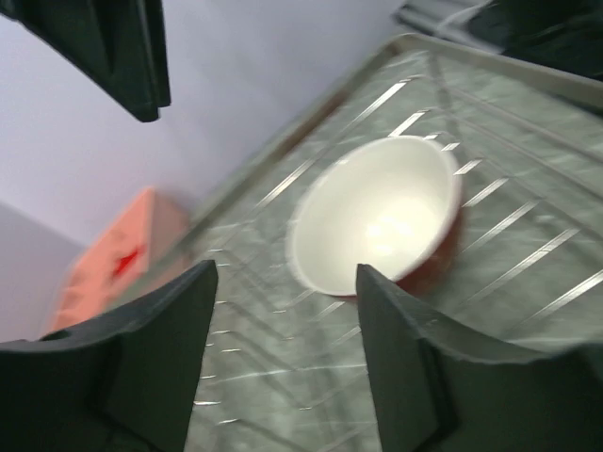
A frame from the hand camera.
Is the dish rack seen at (284, 385) less than 90 millimetres away from the gripper tips or not? -> No
